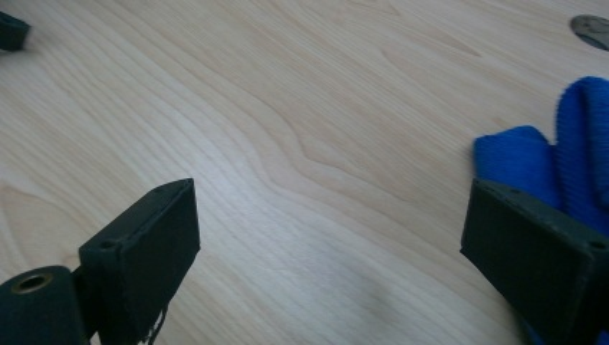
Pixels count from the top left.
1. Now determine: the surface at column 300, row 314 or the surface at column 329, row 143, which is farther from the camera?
The surface at column 329, row 143
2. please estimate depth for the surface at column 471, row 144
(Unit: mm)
191 mm
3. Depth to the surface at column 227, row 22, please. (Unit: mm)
240 mm
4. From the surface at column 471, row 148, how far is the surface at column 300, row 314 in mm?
140 mm
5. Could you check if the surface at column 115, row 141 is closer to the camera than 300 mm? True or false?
True
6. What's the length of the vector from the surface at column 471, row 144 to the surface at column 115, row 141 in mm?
213 mm
